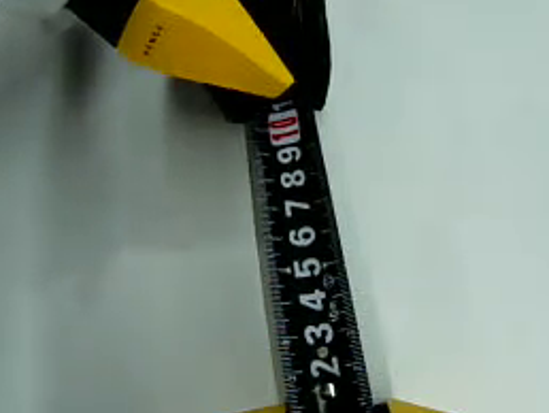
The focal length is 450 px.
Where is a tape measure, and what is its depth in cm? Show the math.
Location: (311, 309)
Edge pixels: (264, 282), (343, 267)
Apparent span = √((343 - 264)² + (282 - 267)²) = 80 px
Actual span ≈ 2.2 cm
Depth = focal length × actual span / apparent span = 450 × 2.2 / 80 = 12.4 cm
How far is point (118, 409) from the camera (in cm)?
12.9
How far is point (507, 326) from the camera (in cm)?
13.5
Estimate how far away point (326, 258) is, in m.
0.124
